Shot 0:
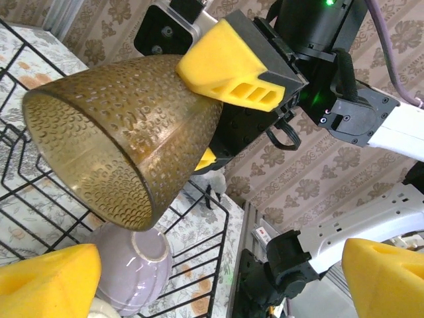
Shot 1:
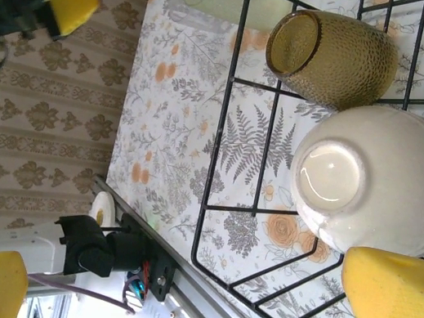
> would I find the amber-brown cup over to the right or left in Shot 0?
left
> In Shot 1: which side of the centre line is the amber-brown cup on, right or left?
right
